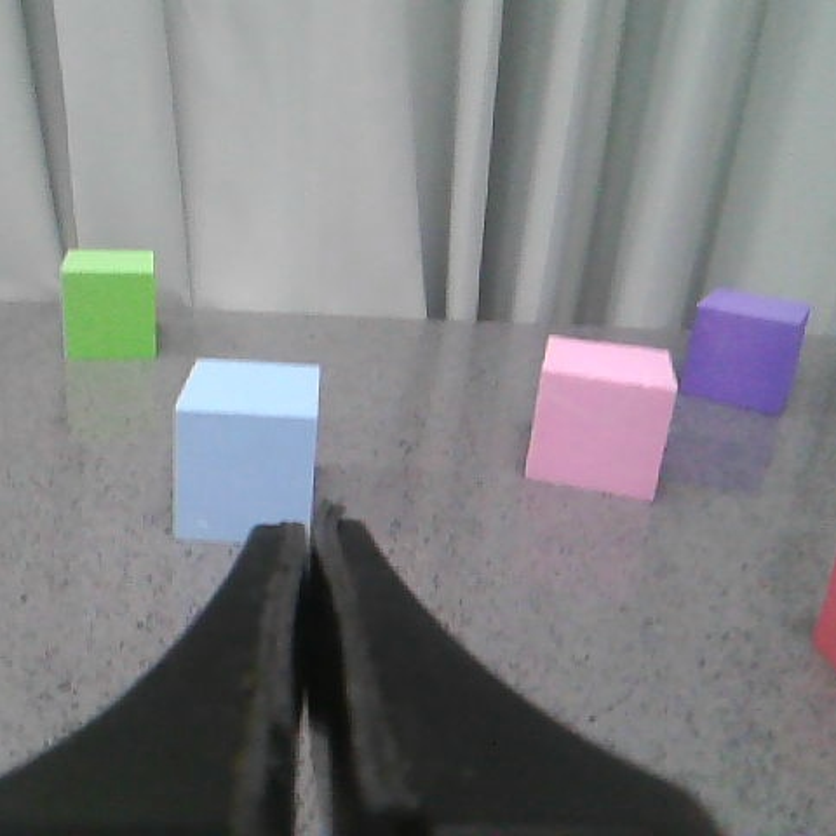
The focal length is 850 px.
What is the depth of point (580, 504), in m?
0.42
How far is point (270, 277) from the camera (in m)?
0.71
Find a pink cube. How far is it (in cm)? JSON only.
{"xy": [605, 392], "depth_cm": 41.7}
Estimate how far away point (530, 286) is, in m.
0.73
